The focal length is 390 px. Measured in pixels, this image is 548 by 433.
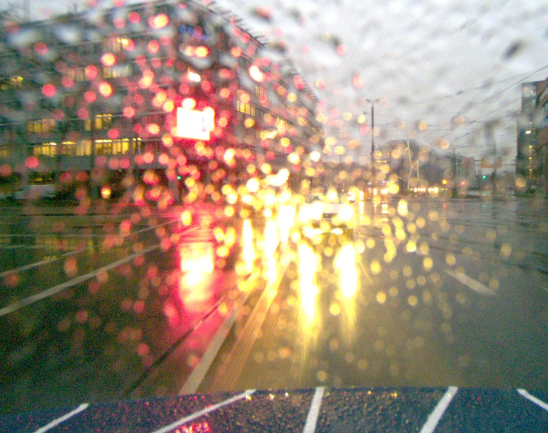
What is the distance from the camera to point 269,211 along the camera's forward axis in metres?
25.6

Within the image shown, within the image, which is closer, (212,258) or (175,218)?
(212,258)

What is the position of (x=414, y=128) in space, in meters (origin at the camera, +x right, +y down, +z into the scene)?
(9.99, -6.17, 26.56)

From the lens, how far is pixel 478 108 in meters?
22.6

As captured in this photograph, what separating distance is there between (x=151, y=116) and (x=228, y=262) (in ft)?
145

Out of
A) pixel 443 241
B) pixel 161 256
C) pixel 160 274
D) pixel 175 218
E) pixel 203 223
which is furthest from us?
pixel 175 218

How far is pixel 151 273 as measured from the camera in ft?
27.6

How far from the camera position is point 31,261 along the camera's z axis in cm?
1033

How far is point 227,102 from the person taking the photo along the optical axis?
183 feet

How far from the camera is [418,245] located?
1021cm

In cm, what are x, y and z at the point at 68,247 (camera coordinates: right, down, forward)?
(-573, 84, 1206)

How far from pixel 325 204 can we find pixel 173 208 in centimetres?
1868

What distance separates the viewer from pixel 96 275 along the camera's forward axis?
8514 mm

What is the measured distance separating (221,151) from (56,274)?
4893cm

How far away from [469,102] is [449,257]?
1816cm

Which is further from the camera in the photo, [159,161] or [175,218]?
[159,161]

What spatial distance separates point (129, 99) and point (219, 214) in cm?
3401

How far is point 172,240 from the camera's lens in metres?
13.0

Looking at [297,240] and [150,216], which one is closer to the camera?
[297,240]

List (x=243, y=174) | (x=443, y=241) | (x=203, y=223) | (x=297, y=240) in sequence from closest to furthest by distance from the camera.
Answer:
(x=443, y=241) → (x=297, y=240) → (x=203, y=223) → (x=243, y=174)

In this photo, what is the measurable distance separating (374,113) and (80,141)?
40415 millimetres

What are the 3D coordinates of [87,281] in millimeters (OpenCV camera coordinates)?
(-3500, 1210, 8146)

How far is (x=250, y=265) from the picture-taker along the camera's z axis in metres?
8.57
